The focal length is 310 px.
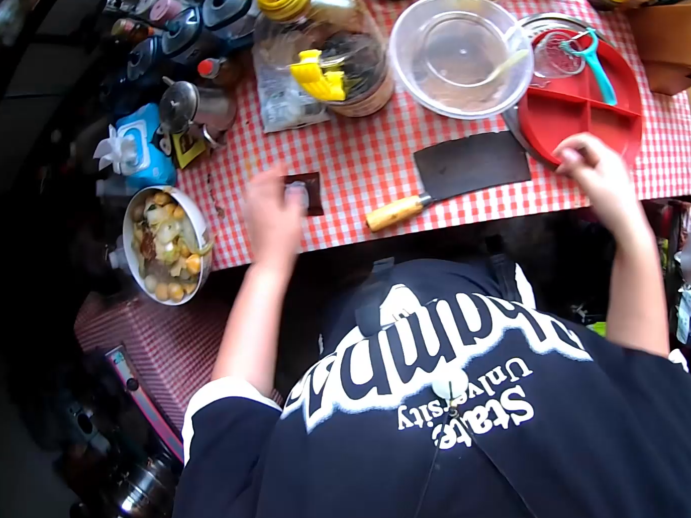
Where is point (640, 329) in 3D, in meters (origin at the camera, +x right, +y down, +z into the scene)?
(0.288, 0.070, 0.193)

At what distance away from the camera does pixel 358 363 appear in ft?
0.714

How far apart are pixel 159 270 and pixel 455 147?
540mm

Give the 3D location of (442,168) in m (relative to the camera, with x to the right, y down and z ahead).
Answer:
(0.142, -0.136, 0.430)

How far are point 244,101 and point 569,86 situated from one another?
0.540m

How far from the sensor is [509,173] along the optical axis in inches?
16.16

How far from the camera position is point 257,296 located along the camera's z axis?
14.74 inches

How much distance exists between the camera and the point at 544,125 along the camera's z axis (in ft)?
1.126

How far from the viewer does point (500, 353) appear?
193 mm

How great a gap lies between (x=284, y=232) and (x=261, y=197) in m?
0.056

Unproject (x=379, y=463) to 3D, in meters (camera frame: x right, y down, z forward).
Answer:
(0.017, 0.120, 0.152)

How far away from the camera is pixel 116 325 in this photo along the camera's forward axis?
2.725 ft

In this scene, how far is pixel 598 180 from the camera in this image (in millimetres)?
221

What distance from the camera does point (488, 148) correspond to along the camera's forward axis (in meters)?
0.410

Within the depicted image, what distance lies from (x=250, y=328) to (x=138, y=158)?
1.221 feet

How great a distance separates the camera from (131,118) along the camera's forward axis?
0.423 metres
